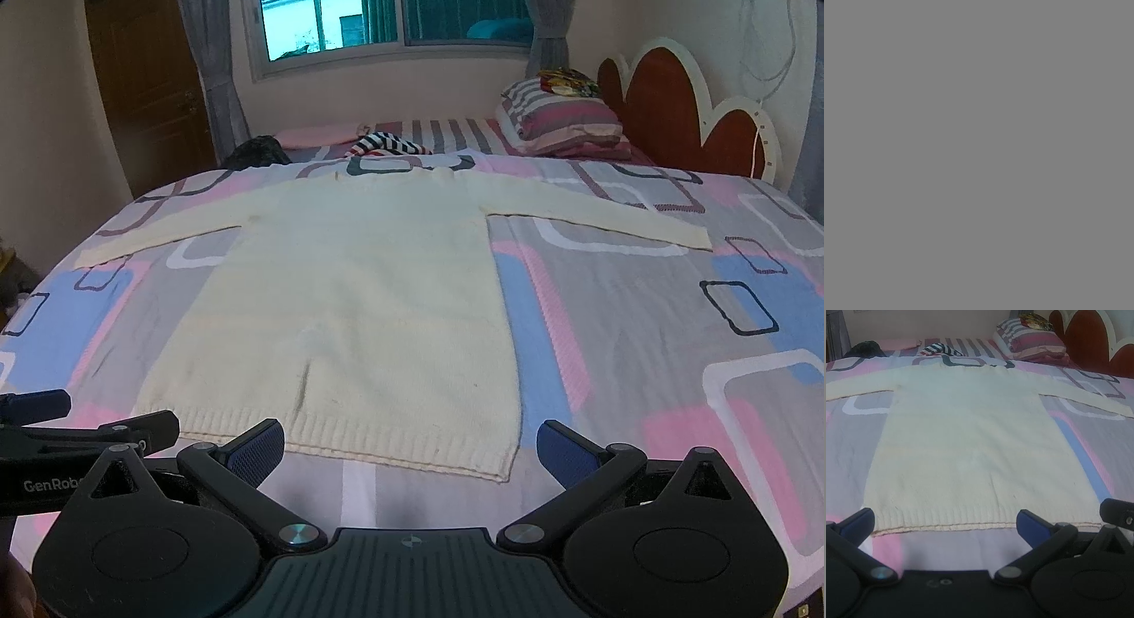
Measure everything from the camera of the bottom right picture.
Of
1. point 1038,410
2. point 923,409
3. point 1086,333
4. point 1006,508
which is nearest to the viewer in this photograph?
point 1006,508

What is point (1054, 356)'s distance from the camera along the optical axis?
1.528 m

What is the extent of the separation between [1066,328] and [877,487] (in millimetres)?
2130

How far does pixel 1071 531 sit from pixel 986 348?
1.923m

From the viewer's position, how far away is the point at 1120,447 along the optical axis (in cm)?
45.8

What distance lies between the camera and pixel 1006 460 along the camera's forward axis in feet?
1.201

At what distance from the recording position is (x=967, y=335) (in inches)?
76.96

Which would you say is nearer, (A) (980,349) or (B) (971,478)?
(B) (971,478)

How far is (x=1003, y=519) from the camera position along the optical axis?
28.2 centimetres

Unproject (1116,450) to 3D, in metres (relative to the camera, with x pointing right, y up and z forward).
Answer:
(0.329, 0.030, 0.446)

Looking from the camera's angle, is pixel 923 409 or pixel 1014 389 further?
pixel 1014 389

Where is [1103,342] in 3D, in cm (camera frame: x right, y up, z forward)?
(98.3, 89.7, 126.8)

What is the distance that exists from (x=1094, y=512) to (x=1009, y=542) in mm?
157

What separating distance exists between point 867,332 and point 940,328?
0.744 metres

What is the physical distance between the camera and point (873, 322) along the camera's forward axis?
1.621 metres

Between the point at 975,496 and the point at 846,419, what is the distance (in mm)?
322

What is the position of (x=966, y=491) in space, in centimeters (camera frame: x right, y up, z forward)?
(-1.9, -3.9, 30.7)

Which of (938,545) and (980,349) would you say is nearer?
(938,545)

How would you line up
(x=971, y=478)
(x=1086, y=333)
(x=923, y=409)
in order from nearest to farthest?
1. (x=971, y=478)
2. (x=923, y=409)
3. (x=1086, y=333)

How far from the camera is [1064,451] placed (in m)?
0.408

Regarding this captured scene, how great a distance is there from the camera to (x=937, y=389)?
522 mm

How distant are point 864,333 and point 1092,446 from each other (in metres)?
2.242

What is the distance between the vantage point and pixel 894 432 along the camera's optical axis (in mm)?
378
